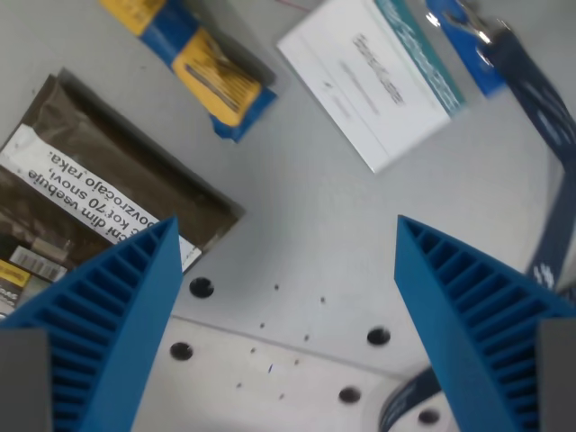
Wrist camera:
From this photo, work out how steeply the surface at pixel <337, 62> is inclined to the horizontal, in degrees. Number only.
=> 0
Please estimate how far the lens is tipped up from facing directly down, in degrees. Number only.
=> 24
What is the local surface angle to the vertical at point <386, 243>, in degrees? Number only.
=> 90
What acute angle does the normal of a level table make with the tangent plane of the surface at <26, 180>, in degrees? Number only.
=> 75
